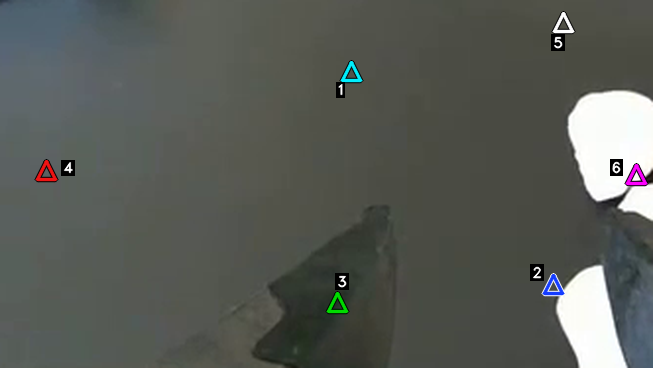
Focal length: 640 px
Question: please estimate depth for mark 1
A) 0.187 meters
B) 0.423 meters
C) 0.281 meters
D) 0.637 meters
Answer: C

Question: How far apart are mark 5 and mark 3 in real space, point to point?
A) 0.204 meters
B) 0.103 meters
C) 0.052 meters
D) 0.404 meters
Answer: A

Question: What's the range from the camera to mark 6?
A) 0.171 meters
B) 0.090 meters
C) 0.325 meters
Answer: A

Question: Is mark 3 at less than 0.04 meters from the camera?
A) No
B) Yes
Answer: A

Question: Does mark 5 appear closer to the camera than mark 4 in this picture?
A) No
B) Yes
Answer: B

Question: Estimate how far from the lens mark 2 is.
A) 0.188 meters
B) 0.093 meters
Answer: A

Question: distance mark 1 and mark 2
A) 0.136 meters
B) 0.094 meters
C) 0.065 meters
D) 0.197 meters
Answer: A

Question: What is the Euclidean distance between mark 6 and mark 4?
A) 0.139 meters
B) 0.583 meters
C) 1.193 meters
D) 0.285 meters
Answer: D

